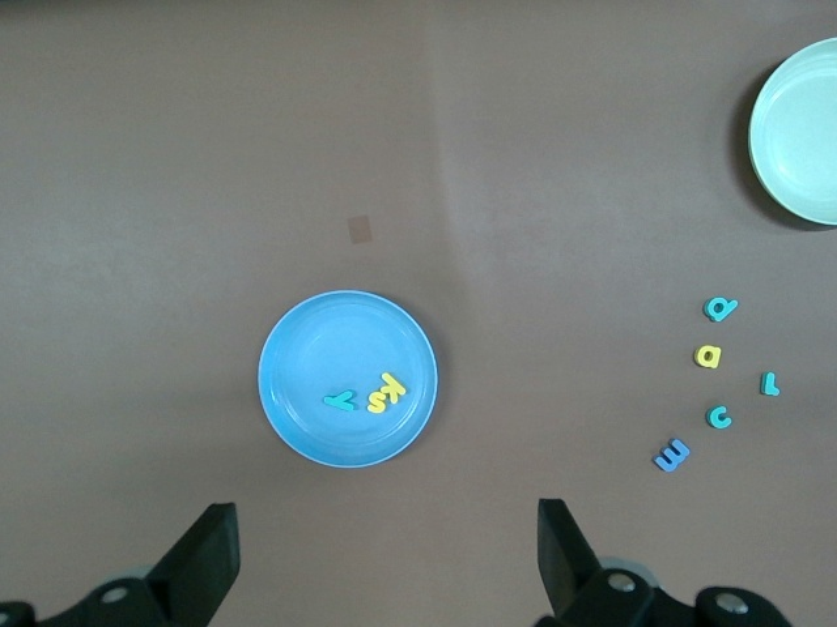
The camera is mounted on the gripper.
- Tell me if the blue plate near <335, 349> is further right than the fingers. Reply YES or NO.
- NO
- Teleop check — nudging the hand 20 centimeters forward, would it still be short of the blue plate near <335, 349>? Reply YES or NO.
- YES
